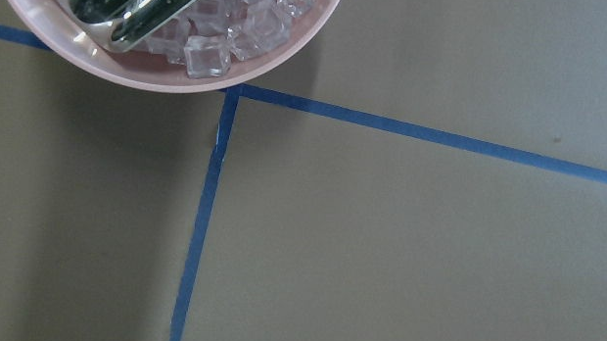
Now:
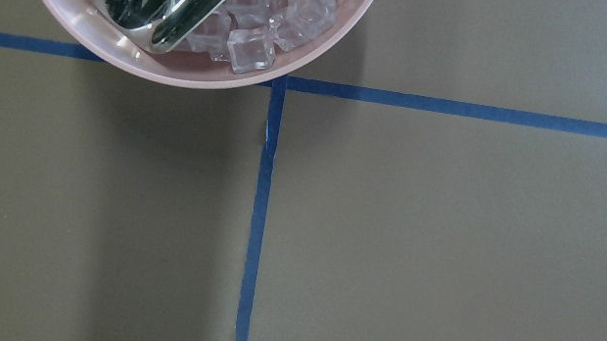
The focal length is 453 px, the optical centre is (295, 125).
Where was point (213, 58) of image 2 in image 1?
[170, 60]
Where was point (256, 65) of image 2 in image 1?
[211, 71]
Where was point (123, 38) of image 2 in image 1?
[82, 34]
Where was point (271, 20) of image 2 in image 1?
[230, 29]
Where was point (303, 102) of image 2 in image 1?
[255, 110]
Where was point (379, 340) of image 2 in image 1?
out of view
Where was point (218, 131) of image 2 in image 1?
[170, 131]
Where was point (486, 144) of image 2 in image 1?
[422, 163]
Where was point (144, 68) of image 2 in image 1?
[100, 65]
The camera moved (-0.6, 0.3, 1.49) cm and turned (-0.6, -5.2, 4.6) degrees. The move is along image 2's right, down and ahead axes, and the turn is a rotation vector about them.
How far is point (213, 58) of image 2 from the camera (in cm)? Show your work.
In image 1: (170, 60)
Lens distortion: small
Without the rotation = (170, 60) rotated by (0.6, 5.2, -4.6) degrees = (208, 65)
Disparity in y = 65 - 58 = 7 px, too small to triangulate
Depth by eye ~ 28.1 cm
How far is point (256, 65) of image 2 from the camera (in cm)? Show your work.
In image 1: (211, 71)
Lens distortion: small
Without the rotation = (211, 71) rotated by (0.6, 5.2, -4.6) degrees = (249, 72)
Disparity in x = 249 - 256 = -7 px, too small to triangulate
Depth by eye ~ 27.7 cm
